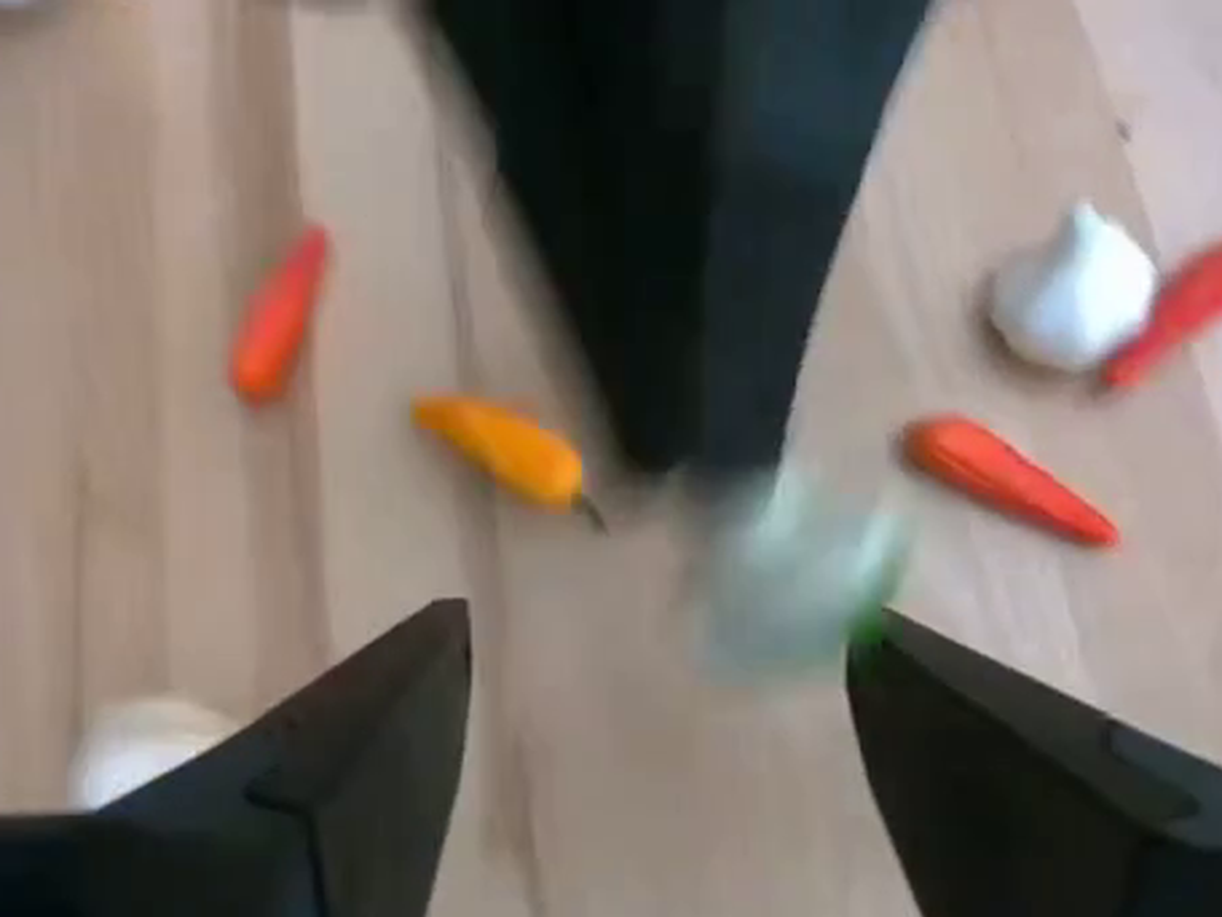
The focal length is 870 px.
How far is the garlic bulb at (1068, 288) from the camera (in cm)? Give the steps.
Real size ≈ 3.0 cm
Opposite edges: (1036, 250), (1117, 347)
Size in the image = √((1117 − 1036)² + (347 − 250)²) = 126 px
Depth = focal length × real size ÷ size in the image = 870 × 3.0 ÷ 126 = 20.7 cm
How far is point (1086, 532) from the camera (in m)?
0.21
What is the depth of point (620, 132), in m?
0.08
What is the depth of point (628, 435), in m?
0.09
